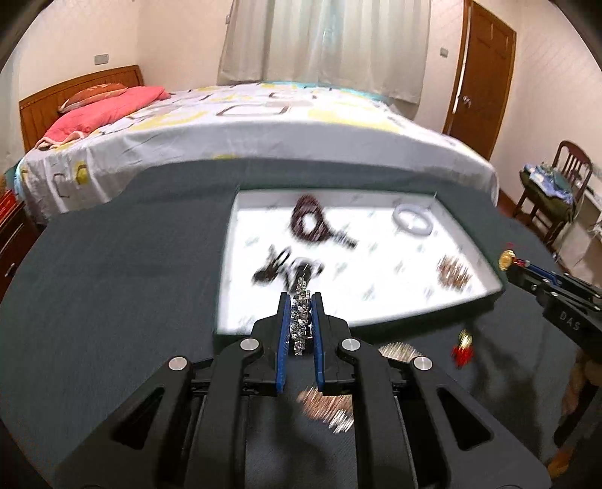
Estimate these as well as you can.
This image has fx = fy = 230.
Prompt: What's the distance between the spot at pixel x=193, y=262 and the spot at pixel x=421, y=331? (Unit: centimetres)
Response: 25.4 centimetres.

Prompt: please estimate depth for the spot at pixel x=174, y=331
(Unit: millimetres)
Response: 179 millimetres.

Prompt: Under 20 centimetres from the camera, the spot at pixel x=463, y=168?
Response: No.

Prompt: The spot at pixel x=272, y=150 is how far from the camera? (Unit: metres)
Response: 0.514 metres.

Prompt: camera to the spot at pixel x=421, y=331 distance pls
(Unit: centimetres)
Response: 19.7 centimetres.

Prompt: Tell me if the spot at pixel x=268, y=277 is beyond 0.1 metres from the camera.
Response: Yes.

